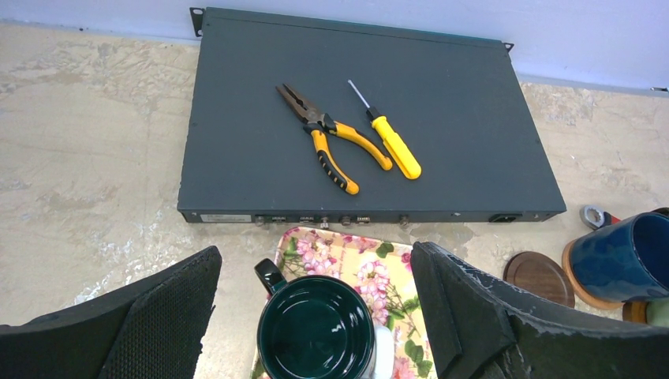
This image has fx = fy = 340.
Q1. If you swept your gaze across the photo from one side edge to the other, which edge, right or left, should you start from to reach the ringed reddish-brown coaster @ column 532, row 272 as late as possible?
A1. Left.

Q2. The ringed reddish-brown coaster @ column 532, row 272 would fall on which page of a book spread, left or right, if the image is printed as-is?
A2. Right.

